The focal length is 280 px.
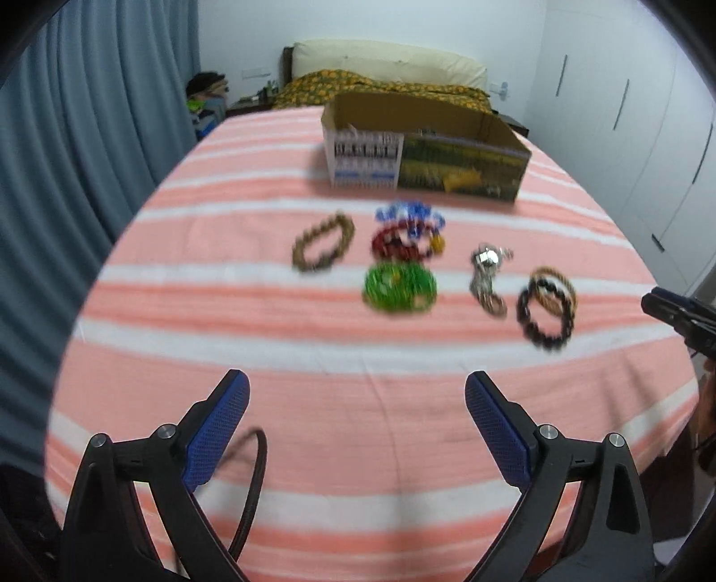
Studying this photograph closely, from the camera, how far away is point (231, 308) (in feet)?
0.721

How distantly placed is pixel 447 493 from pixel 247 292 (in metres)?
0.222

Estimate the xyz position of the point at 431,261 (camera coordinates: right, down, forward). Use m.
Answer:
(0.075, -0.035, 0.264)

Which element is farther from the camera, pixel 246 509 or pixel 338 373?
pixel 338 373

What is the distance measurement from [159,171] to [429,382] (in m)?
1.859

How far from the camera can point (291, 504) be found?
132 millimetres

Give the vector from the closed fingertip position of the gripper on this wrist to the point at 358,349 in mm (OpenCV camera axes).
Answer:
(3, 4, 73)

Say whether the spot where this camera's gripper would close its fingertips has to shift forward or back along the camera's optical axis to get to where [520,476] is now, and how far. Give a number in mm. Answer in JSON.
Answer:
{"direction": "back", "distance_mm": 74}

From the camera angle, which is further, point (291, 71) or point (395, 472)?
point (291, 71)

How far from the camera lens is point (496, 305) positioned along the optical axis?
233 millimetres

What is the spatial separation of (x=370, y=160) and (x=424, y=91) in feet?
6.809

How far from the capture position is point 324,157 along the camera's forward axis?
0.397 meters

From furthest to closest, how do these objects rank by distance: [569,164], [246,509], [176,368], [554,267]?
[569,164], [554,267], [176,368], [246,509]

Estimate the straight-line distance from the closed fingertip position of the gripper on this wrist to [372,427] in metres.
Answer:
0.064

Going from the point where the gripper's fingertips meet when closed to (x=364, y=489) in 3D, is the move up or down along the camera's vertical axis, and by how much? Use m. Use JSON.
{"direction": "down", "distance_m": 0.085}

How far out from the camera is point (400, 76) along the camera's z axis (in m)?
1.675

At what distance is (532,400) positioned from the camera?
0.176 metres

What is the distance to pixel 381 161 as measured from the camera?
1.016 ft

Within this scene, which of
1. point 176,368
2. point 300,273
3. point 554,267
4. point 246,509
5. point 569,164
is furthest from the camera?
point 569,164

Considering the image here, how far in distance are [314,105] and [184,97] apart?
93.6 centimetres

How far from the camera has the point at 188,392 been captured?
0.561 feet

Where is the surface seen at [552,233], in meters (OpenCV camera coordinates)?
(0.284, -0.091, 0.316)

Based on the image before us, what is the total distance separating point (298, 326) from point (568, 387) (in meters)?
0.242

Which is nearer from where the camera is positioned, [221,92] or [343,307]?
[343,307]

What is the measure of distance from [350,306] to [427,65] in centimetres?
240.7

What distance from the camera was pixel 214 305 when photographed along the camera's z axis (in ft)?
0.723

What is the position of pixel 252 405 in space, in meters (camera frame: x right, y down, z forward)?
(-0.071, 0.075, 0.172)
